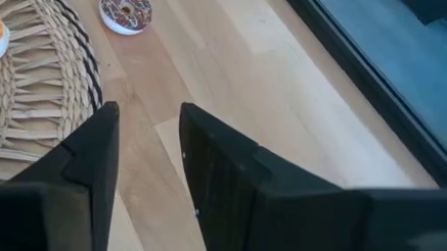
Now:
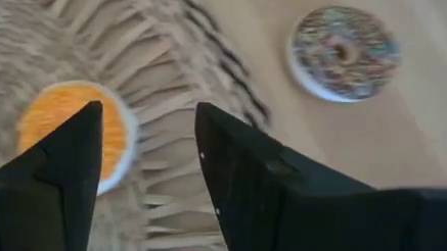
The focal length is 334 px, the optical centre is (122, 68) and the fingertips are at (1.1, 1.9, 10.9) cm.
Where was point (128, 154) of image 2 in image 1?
[3, 45]
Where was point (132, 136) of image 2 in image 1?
[7, 37]
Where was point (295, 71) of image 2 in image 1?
[102, 17]
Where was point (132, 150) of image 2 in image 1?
[5, 45]
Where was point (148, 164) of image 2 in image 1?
[16, 59]
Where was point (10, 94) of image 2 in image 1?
out of view
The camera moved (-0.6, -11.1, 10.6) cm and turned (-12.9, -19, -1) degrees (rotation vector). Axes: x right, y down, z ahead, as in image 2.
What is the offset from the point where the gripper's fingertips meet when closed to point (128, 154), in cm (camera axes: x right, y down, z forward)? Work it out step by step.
Match in image 1: (3, 45)
Lens distortion: small
Without the rotation = (3, 45) rotated by (12.9, 19, 1) degrees = (118, -31)
Shift in y = -31 − 154 = -185 px
Pixels from centre = -31 − 68 = -99 px
Depth = (focal length × move down − pixels from centre × move ahead) / shift = (334 × (-11.1) − (-99) × 10.6) / (-185) = (-3707.4 − (-1049.4)) / (-185) = -2658 / (-185) = 14.4 cm
Right of the camera = (x − centre x) × depth / focal length = (128 − 122) × 14.4 / 334 = 0.3 cm
Down from the camera = (y − centre y) × depth / focal length = (154 − 68) × 14.4 / 334 = 3.7 cm
Offset = (right, down, depth) − fingertips = (0.3, 3.7, 14.4) − (1.1, 1.9, 10.9) = (-0.8, 1.8, 3.5) cm
Would the fingertips close on that exact spot? no
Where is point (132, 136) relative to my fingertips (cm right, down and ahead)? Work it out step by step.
Match in image 1: (7, 37)
Lens distortion: small
Without the rotation = (7, 37) rotated by (12.9, 19, 1) degrees = (121, -40)
Shift in y = -40 − 136 = -176 px
Pixels from centre = -40 − 68 = -108 px
Depth = (focal length × move down − pixels from centre × move ahead) / shift = (334 × (-11.1) − (-108) × 10.6) / (-176) = (-3707.4 − (-1144.8)) / (-176) = -2562.6 / (-176) = 14.6 cm
Right of the camera = (x − centre x) × depth / focal length = (132 − 122) × 14.6 / 334 = 0.4 cm
Down from the camera = (y − centre y) × depth / focal length = (136 − 68) × 14.6 / 334 = 3.0 cm
Offset = (right, down, depth) − fingertips = (0.4, 3.0, 14.6) − (1.1, 1.9, 10.9) = (-0.7, 1.1, 3.7) cm
Would the fingertips close on that exact spot? no
